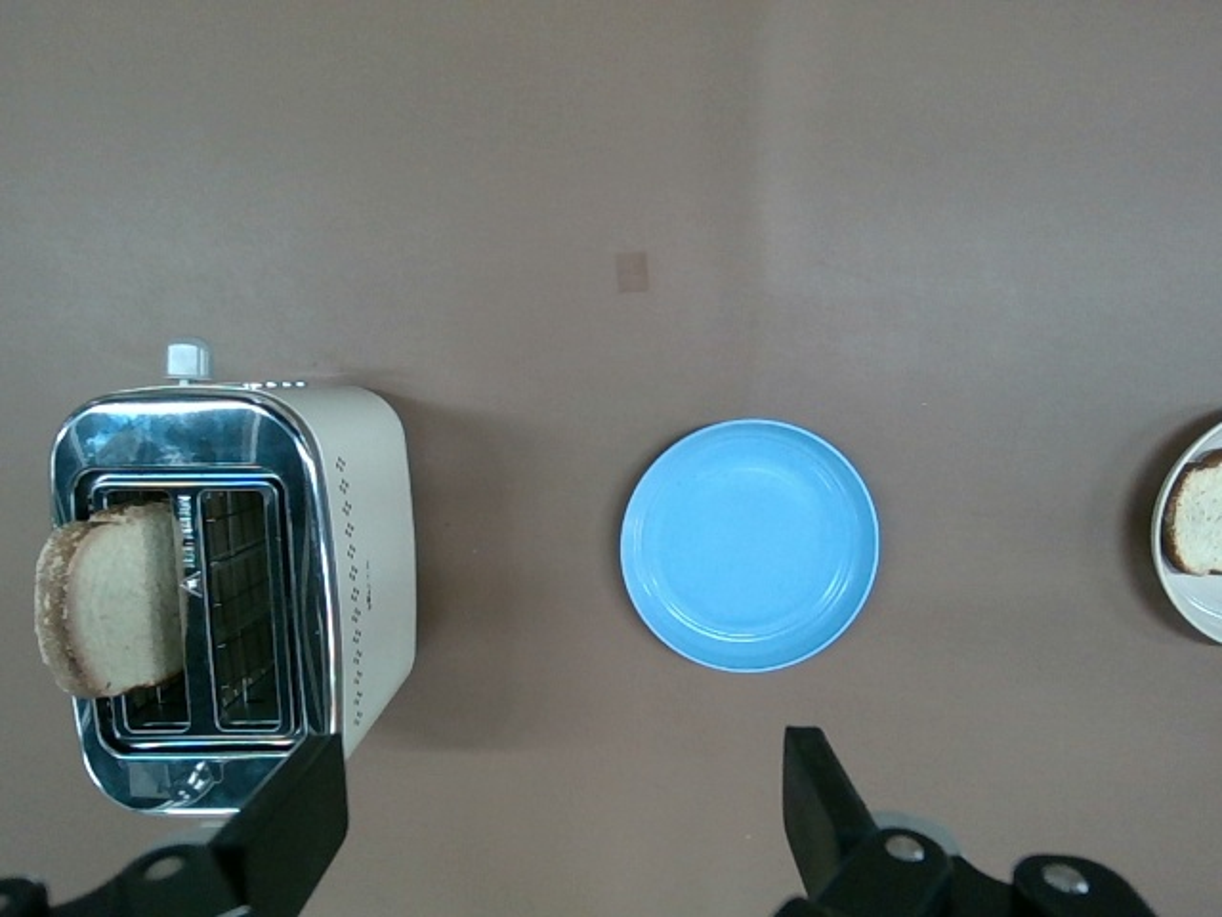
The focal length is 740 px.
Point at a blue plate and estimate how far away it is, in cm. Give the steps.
Pixel: (749, 539)
Edges: (659, 636), (840, 455)
Size in pixels = sqrt((840 - 659)^2 + (636 - 455)^2) = 256 px
Real size: about 19.6 cm
Depth = focal length * real size / size in pixels = 740 * 19.6 / 256 = 56.7 cm
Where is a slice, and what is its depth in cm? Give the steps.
Pixel: (107, 610)
Edges: (104, 511), (112, 695)
Size in pixels = sqrt((112 - 104)^2 + (695 - 511)^2) = 184 px
Real size: about 9.7 cm
Depth = focal length * real size / size in pixels = 740 * 9.7 / 184 = 39.0 cm
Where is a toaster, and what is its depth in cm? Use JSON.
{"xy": [281, 478], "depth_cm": 39.9}
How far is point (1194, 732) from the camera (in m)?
0.606
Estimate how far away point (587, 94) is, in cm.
54.4
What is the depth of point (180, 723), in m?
0.422
